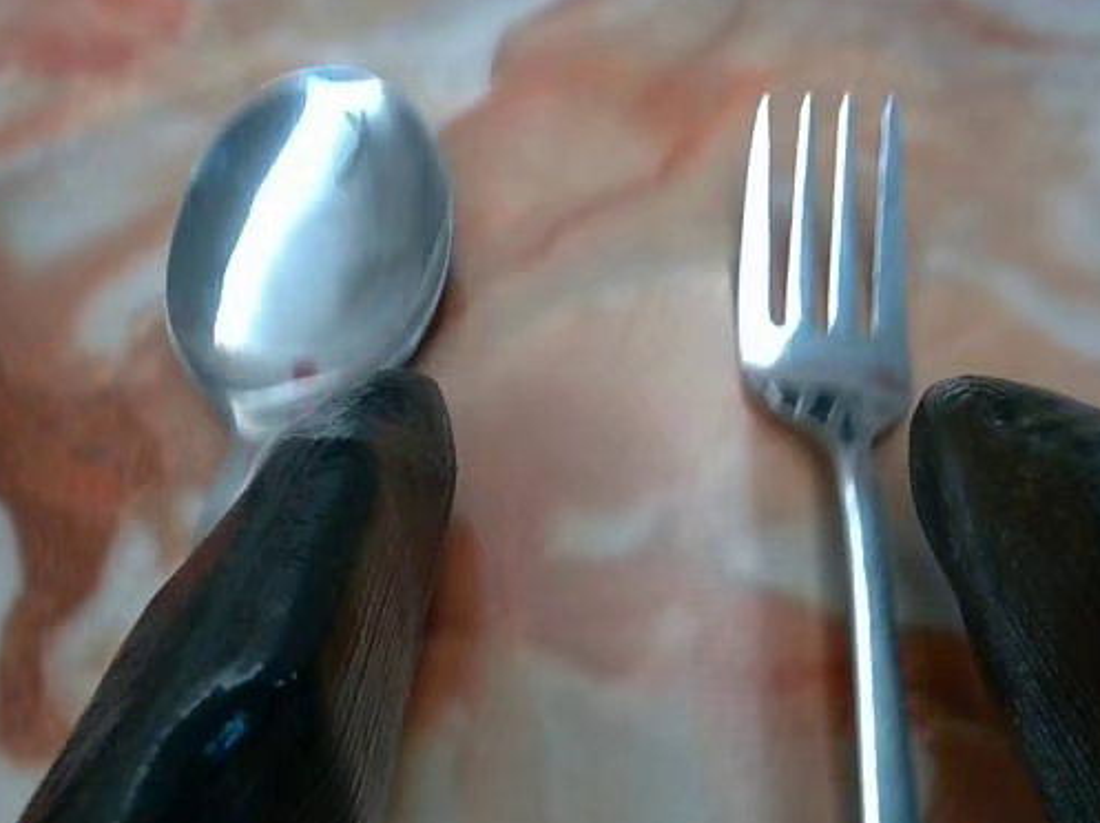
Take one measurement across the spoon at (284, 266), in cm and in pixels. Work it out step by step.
True size ≈ 4.8 cm
Edge pixels: (179, 353), (434, 144)
Size in the image = √((434 − 179)² + (353 − 144)²) = 330 px
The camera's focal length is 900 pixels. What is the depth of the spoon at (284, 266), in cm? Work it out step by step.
Depth = focal length × true size ÷ size in the image = 900 × 4.8 ÷ 330 = 13.1 cm
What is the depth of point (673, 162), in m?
0.143
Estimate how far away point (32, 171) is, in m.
0.152
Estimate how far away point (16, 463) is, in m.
0.117
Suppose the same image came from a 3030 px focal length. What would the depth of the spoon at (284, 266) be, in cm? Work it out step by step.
Depth = focal length × true size ÷ size in the image = 3030 × 4.8 ÷ 330 = 44.1 cm
